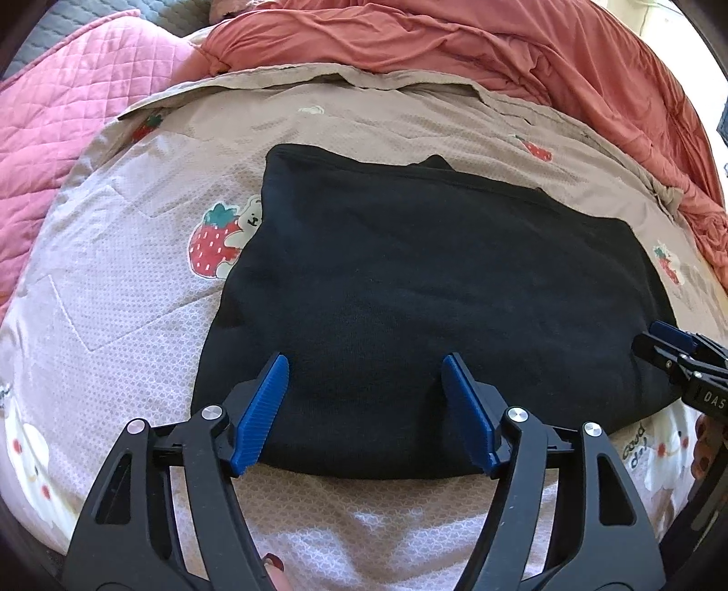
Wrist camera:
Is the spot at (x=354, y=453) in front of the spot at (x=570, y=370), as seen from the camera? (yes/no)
yes

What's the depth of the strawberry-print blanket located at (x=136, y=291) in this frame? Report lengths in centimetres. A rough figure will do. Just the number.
16

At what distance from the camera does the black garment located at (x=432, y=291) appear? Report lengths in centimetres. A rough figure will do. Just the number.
15

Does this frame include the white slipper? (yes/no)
no

